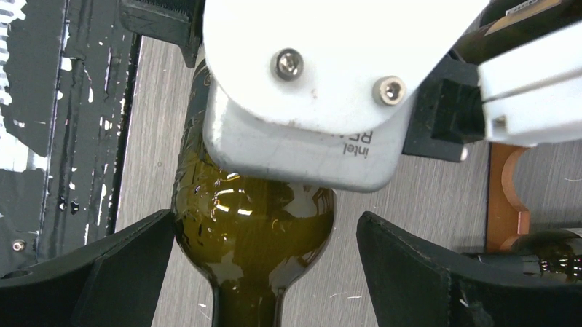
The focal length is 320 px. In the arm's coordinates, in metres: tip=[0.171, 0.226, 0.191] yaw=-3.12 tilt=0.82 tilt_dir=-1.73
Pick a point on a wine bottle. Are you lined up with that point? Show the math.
Wine bottle: pixel (252, 226)
Going straight down, the gripper lands at: (262, 216)
Offset right in the picture: about -0.011 m
Offset up in the picture: about 0.005 m, after correcting for the viewing angle (in raw pixels, the point is below the landing spot)
Picture right, in the arm's axes = (cos(yaw), sin(yaw)) = (cos(-3.12), sin(-3.12)) = (-1.000, -0.022)
Picture up, in the arm's axes = (-sin(yaw), cos(yaw)) = (0.022, -1.000)
Move = offset right * picture right + offset up * picture up = -0.011 * (-1.000, -0.022) + 0.005 * (0.022, -1.000) = (0.011, -0.005) m
Goal = tip + move = (0.171, 0.226) + (0.011, -0.005) = (0.182, 0.221) m
Distance to move = sqrt(0.011^2 + (-0.005)^2) = 0.012 m
Lined up (within 0.02 m)? 0.012 < 0.02, so yes
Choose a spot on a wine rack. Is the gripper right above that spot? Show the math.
Wine rack: pixel (505, 197)
Going straight down, the gripper lands at: (262, 216)
Offset right in the picture: about 0.301 m
Offset up in the picture: about -0.015 m, after correcting for the viewing angle (in raw pixels, the point is above the landing spot)
Picture right, in the arm's axes = (cos(yaw), sin(yaw)) = (cos(-3.12), sin(-3.12)) = (-1.000, -0.022)
Picture up, in the arm's axes = (-sin(yaw), cos(yaw)) = (0.022, -1.000)
Move = offset right * picture right + offset up * picture up = 0.301 * (-1.000, -0.022) + (-0.015) * (0.022, -1.000) = (-0.301, 0.008) m
Goal = tip + move = (0.171, 0.226) + (-0.301, 0.008) = (-0.130, 0.234) m
Distance to move = sqrt((-0.301)^2 + 0.008^2) = 0.301 m
Lined up (within 0.02 m)? 0.301 >= 0.02, so no
